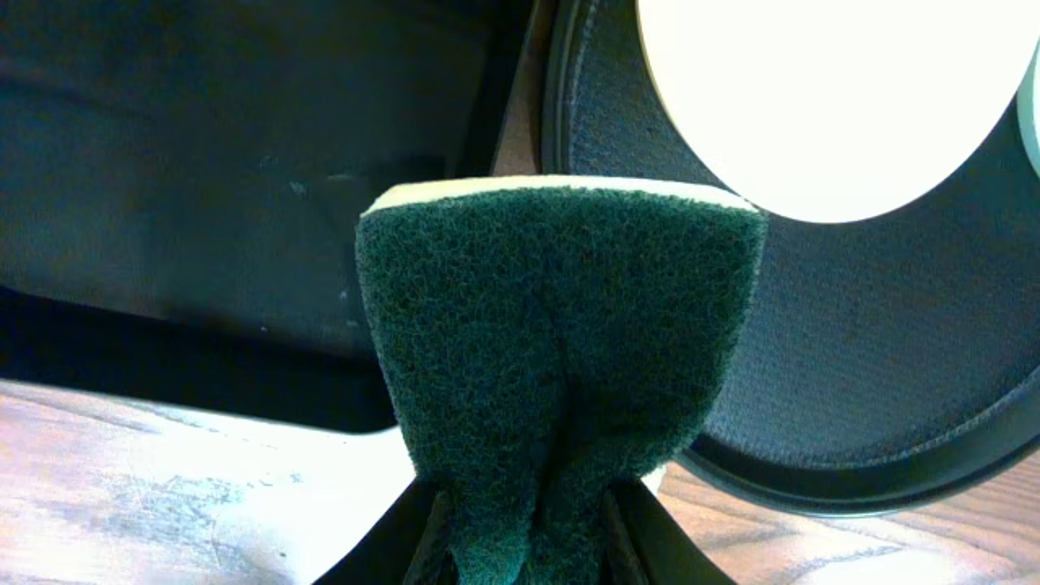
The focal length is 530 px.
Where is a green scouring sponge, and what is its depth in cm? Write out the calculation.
Position in the image: (558, 286)
Edge pixels: (387, 380), (720, 380)
Size in the image = 720 - 387 = 333 px
True size ≈ 5.0 cm
Depth = focal length × true size / size in the image = 530 × 5.0 / 333 = 8.0 cm
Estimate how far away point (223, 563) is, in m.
0.223
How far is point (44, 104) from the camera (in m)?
0.176
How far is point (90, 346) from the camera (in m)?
0.179
